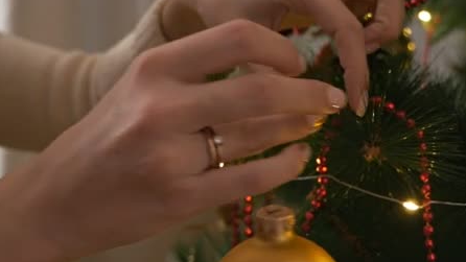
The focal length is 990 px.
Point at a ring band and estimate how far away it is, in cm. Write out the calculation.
Location: (213, 147)
Endpoints: (209, 126), (216, 167)
Size in pixels = sqrt((216 - 209)^2 + (167 - 126)^2) = 42 px
True size ≈ 2.2 cm
Distance = focal length * true size / size in pixels = 990 * 2.2 / 42 = 51.9 cm
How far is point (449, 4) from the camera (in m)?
0.748
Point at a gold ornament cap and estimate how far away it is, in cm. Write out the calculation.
Location: (275, 223)
Endpoints: (256, 223), (296, 222)
Size in pixels = sqrt((296 - 256)^2 + (223 - 222)^2) = 40 px
True size ≈ 2.2 cm
Distance = focal length * true size / size in pixels = 990 * 2.2 / 40 = 54.5 cm
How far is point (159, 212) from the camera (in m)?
0.515
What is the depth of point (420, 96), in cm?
65.5
